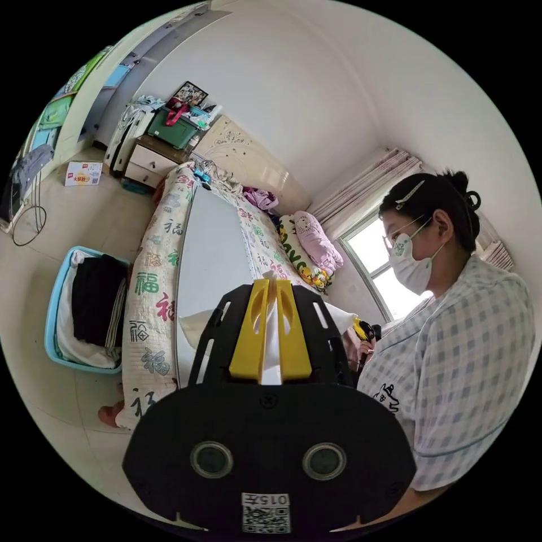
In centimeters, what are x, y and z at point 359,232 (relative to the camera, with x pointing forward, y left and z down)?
(201.3, -121.5, -62.5)

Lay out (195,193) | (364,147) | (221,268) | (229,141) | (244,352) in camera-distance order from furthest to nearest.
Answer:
(364,147) → (229,141) → (195,193) → (221,268) → (244,352)

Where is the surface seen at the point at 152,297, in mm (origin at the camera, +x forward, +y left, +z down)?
(413, 388, 67)

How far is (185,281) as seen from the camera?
53.9cm

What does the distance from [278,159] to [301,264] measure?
139.5 centimetres

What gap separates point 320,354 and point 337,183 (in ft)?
8.697

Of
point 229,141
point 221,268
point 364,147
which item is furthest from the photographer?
point 364,147

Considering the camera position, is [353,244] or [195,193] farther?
[353,244]

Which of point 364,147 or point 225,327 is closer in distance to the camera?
point 225,327

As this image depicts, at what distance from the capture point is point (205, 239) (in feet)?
2.482

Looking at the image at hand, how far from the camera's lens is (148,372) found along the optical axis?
0.924 ft

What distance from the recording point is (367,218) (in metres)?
1.912

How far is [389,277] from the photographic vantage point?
5.369 ft

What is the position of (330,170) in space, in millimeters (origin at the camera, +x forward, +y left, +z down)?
(1980, -850, -1585)

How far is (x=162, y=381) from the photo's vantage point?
293 millimetres

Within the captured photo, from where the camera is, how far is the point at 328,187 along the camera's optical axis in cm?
217.4

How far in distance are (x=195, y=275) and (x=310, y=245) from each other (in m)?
1.186

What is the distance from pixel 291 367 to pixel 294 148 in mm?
2272

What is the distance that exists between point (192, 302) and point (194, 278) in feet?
0.367

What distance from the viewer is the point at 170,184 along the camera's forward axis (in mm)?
847

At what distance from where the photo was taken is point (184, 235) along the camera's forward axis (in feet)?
2.197

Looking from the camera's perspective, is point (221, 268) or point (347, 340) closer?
point (221, 268)

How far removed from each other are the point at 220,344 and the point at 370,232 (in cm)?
238.0
